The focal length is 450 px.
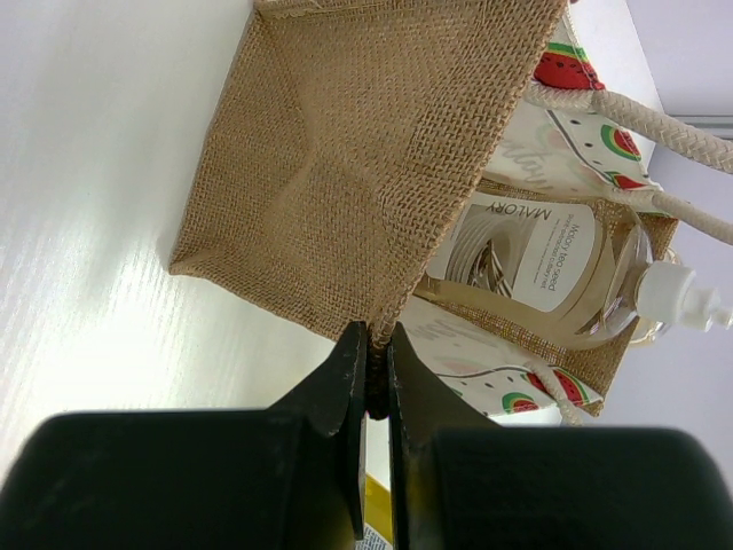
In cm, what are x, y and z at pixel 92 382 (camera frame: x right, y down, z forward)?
(-13.0, 4.9, 20.6)

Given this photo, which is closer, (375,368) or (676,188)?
(375,368)

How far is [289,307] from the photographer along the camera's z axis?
17.1cm

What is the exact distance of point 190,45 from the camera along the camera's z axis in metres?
0.20

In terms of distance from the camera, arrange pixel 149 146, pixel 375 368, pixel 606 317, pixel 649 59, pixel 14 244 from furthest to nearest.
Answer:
pixel 649 59 > pixel 606 317 > pixel 149 146 > pixel 14 244 > pixel 375 368

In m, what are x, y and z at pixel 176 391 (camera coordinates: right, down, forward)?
(-0.104, 0.062, 0.237)

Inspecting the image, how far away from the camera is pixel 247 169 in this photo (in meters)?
0.20

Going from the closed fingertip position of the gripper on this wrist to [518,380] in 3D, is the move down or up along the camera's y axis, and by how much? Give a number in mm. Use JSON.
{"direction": "down", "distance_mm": 40}

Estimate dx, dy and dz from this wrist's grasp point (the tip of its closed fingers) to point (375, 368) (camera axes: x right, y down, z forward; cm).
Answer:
(0.0, 0.2, -4.6)

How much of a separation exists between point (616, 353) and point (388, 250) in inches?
7.44

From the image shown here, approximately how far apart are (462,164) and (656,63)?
634mm

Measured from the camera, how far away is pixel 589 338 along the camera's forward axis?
0.833ft

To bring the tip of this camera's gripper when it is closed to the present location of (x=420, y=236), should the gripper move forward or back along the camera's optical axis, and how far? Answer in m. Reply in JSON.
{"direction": "back", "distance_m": 0.029}

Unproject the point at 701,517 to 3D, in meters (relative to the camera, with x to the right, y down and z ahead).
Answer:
(0.022, 0.016, 0.029)

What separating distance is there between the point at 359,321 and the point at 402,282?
1.00 inches

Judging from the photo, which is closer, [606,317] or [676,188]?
[606,317]

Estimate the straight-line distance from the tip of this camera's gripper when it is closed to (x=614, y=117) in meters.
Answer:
0.11

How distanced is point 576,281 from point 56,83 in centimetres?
25.9

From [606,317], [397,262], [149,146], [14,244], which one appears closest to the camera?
[397,262]

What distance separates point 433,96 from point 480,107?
0.055ft

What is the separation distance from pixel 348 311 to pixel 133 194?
121 millimetres

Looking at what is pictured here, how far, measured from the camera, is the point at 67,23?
0.547 feet

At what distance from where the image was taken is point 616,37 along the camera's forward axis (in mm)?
506

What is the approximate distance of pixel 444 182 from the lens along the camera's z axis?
0.393 feet

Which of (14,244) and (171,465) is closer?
(171,465)

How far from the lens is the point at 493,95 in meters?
0.12

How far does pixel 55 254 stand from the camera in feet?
0.60
